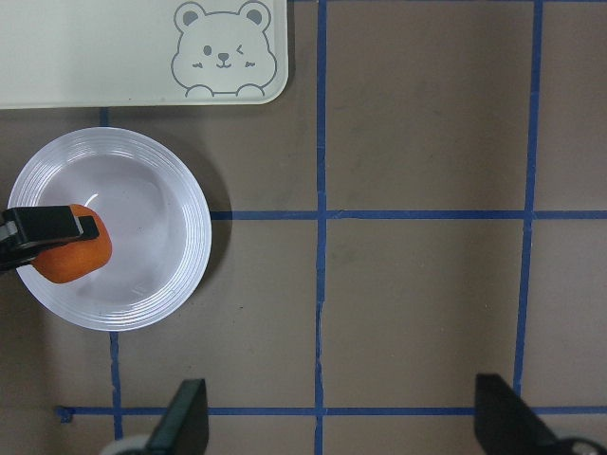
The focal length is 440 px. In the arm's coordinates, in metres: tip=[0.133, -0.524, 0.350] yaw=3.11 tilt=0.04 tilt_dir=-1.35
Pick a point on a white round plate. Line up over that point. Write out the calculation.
White round plate: pixel (115, 171)
Where the gripper would land: (320, 261)
Gap right in the image ≈ -0.221 m
Gap up in the image ≈ 0.106 m
Image right, in the arm's axes = (cos(yaw), sin(yaw)) = (cos(3.11), sin(3.11)) = (-1.000, 0.032)
Image up, in the arm's axes = (-sin(yaw), cos(yaw)) = (-0.032, -1.000)
Move = gap right · image right + gap up · image up = -0.221 · (-1.000, 0.032) + 0.106 · (-0.032, -1.000) = (0.218, -0.113) m
Goal = tip + move = (0.133, -0.524) + (0.218, -0.113) = (0.351, -0.637) m
Distance to move = √(0.218² + (-0.113)²) = 0.246 m
Lined up before the move (within 0.02 m)? 0.246 ≥ 0.02, so no
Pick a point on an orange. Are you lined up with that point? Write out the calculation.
Orange: pixel (62, 264)
Where the gripper would land: (320, 261)
Gap right in the image ≈ -0.237 m
Gap up in the image ≈ 0.016 m
Image right, in the arm's axes = (cos(yaw), sin(yaw)) = (cos(3.11), sin(3.11)) = (-1.000, 0.032)
Image up, in the arm's axes = (-sin(yaw), cos(yaw)) = (-0.032, -1.000)
Move = gap right · image right + gap up · image up = -0.237 · (-1.000, 0.032) + 0.016 · (-0.032, -1.000) = (0.236, -0.024) m
Goal = tip + move = (0.133, -0.524) + (0.236, -0.024) = (0.369, -0.548) m
Distance to move = √(0.236² + (-0.024)²) = 0.237 m
Lined up (within 0.02 m)? 0.237 ≥ 0.02, so no
